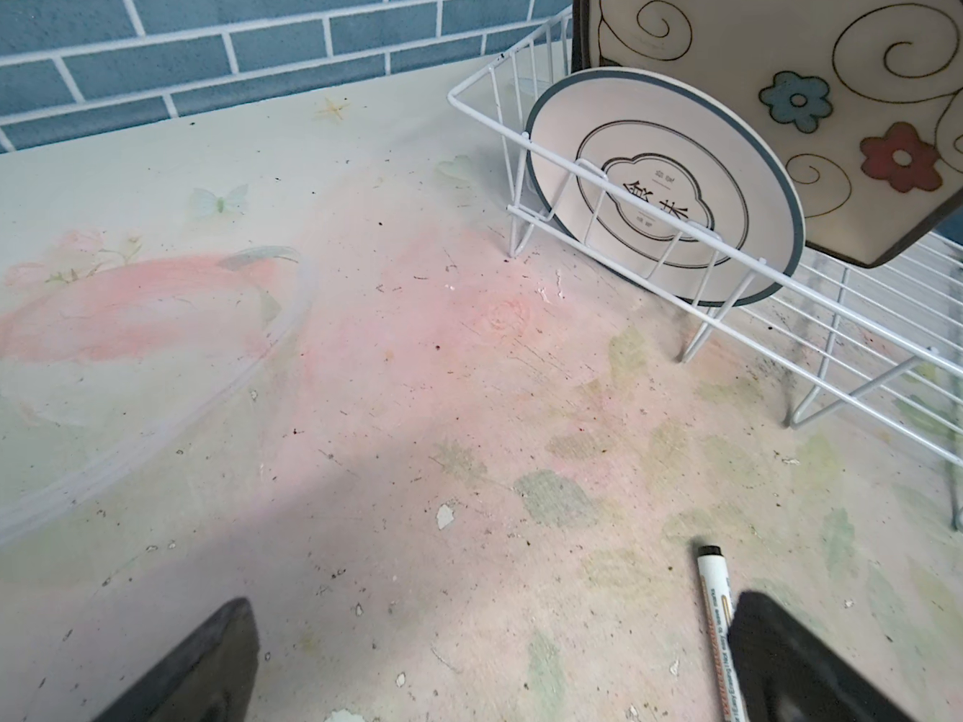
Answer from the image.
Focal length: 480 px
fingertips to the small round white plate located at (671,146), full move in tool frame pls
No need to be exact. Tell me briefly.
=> About 10 cm right, 6 cm up and 22 cm forward.
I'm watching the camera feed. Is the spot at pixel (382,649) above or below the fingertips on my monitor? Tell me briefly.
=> In the image, the spot at pixel (382,649) is below the fingertips.
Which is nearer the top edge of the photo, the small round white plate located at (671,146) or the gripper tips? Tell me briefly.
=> The small round white plate located at (671,146) is closer to the top edge than the gripper tips.
